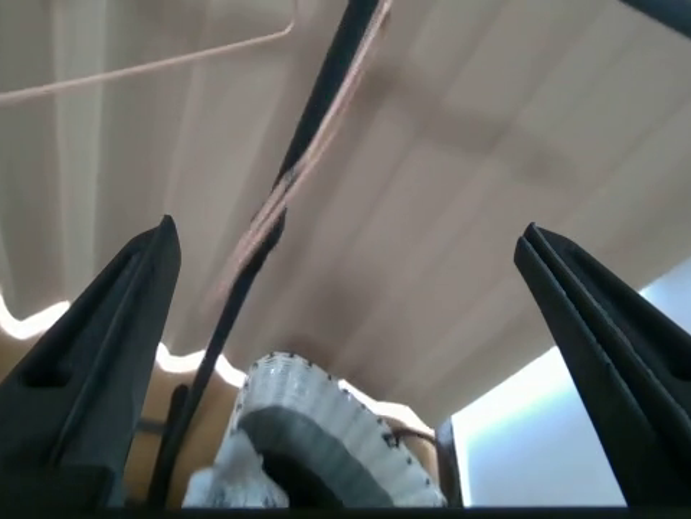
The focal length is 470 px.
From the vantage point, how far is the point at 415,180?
0.82 metres

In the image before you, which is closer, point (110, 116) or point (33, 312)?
point (110, 116)

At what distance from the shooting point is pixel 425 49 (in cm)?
63.6

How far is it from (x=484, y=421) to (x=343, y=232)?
0.60 metres

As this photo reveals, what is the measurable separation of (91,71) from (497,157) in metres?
0.63

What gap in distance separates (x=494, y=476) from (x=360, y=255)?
23.05 inches

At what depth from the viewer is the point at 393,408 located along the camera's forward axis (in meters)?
1.33

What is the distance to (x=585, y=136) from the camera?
2.550 ft

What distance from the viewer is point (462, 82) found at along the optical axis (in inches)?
26.83

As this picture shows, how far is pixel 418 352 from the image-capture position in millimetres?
1247

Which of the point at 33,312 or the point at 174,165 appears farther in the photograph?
the point at 33,312

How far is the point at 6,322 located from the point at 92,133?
58.0 cm

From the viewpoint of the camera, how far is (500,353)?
3.588 feet

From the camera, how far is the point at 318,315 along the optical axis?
1109 millimetres

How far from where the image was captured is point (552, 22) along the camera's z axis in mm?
628

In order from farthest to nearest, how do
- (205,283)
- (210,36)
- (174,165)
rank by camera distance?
(205,283) → (174,165) → (210,36)

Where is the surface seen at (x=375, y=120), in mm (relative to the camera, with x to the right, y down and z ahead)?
(44, -209, 715)

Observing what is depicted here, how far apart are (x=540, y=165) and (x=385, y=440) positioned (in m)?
0.53

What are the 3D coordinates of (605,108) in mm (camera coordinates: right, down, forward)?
(397, -230, 738)

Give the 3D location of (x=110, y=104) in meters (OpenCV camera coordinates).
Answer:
(-0.346, -0.228, 0.670)

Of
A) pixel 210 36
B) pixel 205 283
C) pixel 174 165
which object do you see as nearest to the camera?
pixel 210 36

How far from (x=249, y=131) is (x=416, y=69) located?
0.854ft

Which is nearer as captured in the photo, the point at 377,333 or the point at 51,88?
the point at 51,88
